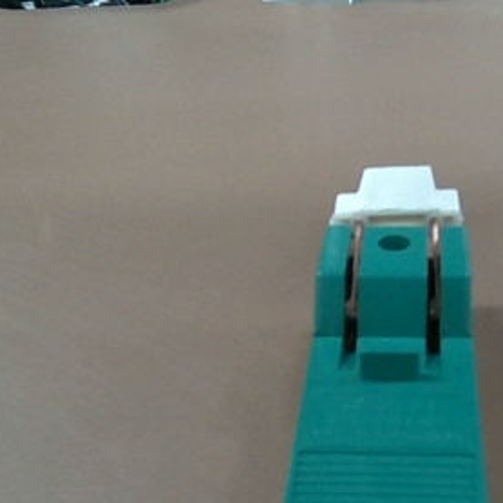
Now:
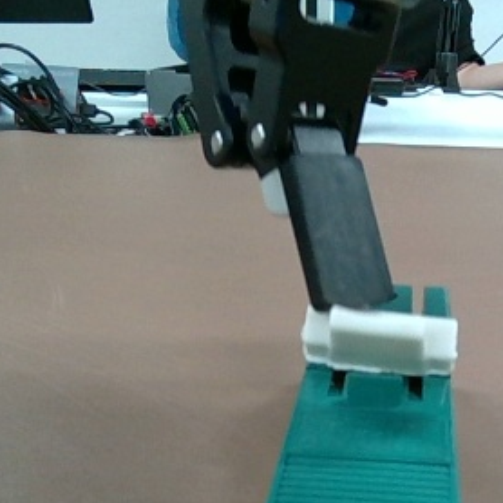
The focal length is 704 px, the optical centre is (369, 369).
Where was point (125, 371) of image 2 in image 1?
[124, 321]
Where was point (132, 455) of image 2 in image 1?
[139, 427]
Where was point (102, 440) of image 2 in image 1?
[106, 410]
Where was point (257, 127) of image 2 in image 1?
moved
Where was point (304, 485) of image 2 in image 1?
[319, 492]
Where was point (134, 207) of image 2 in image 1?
[118, 104]
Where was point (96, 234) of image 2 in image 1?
[80, 144]
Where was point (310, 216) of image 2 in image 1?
moved
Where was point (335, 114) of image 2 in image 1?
moved
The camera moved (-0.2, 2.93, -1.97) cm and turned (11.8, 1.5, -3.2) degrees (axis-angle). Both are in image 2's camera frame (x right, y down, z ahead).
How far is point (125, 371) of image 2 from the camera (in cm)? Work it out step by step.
Same point in image 1: (124, 321)
Lens distortion: small
Without the rotation = (124, 321) rotated by (-11.8, -1.5, 3.2) degrees = (101, 452)
Disparity in y = 452 − 371 = 81 px
Pixels from centre = 452 − 369 = 83 px
Depth = (focal length × move down − pixels from centre × move ahead) / disparity = (704 × 2.93 − 83 × (-1.97)) / 81 = (2062.72 − (-163.51)) / 81 = 2226.23 / 81 = 27.5 cm
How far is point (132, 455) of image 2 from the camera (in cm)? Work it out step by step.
Same point in image 1: (139, 427)
Lens distortion: small
Without the rotation = (139, 427) rotated by (-11.8, -1.5, 3.2) degrees = (102, 564)
Disparity in y = 564 − 455 = 109 px
Pixels from centre = 564 − 369 = 195 px
Depth = (focal length × move down − pixels from centre × move ahead) / disparity = (704 × 2.93 − 195 × (-1.97)) / 109 = (2062.72 − (-384.15)) / 109 = 2446.87 / 109 = 22.4 cm
